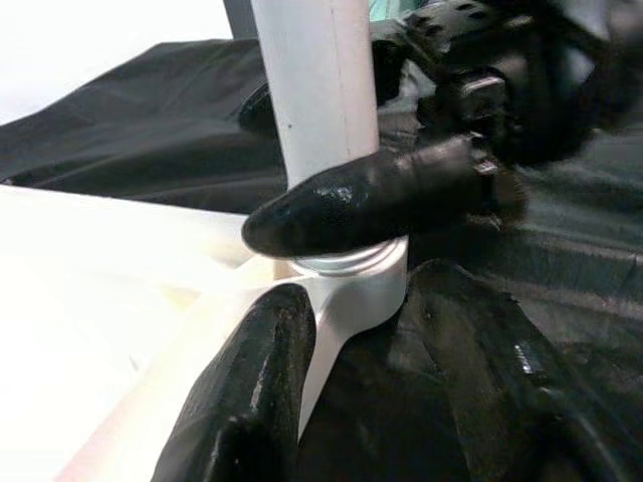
Of pixel column 509, row 349 and pixel column 437, row 63, the more distant from the viewpoint is pixel column 437, row 63.
In the real scene, pixel column 406, row 32 and pixel column 285, row 288 are separated by 10.3 cm, point to point.
The z-distance from the camera to pixel column 448, row 358 is 8.2 cm.
Ranking pixel column 285, row 288 and pixel column 406, row 32 by depth, the farther comes out as pixel column 406, row 32.
